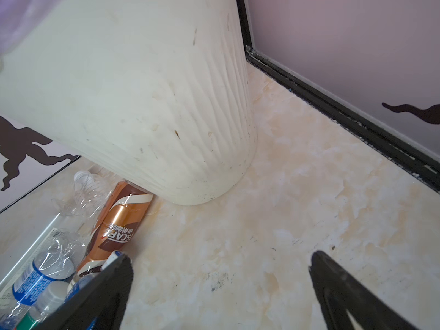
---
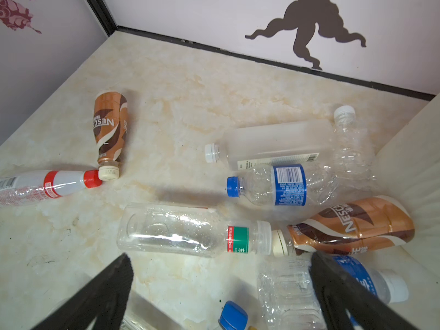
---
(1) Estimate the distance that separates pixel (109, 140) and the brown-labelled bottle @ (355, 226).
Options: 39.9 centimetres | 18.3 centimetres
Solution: 39.9 centimetres
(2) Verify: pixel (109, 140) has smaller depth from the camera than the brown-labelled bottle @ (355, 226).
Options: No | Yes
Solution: No
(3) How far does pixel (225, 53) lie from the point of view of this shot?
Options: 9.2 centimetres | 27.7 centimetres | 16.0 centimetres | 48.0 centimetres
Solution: 48.0 centimetres
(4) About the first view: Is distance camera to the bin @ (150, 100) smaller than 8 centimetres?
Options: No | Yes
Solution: No
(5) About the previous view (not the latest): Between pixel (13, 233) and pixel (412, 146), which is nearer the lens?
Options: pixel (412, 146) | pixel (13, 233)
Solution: pixel (412, 146)
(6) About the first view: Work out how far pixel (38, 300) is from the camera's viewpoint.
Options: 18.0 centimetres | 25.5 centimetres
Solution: 25.5 centimetres
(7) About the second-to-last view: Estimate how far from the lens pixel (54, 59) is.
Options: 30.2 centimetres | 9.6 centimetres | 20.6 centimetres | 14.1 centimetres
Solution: 9.6 centimetres
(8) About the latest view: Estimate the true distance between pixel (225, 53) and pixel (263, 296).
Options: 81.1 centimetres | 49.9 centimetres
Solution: 49.9 centimetres
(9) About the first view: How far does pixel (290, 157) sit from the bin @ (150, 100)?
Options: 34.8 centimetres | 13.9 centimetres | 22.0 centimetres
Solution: 22.0 centimetres
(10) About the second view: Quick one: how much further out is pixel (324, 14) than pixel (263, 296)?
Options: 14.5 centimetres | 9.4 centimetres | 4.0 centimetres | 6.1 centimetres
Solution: 9.4 centimetres
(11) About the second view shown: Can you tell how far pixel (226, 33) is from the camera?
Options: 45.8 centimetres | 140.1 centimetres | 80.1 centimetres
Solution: 45.8 centimetres
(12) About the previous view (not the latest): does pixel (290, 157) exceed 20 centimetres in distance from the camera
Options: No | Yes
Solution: Yes
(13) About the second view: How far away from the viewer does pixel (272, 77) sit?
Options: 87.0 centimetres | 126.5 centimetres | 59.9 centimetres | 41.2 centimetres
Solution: 41.2 centimetres
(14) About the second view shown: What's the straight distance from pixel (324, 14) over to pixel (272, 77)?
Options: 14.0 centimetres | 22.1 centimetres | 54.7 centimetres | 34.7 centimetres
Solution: 14.0 centimetres
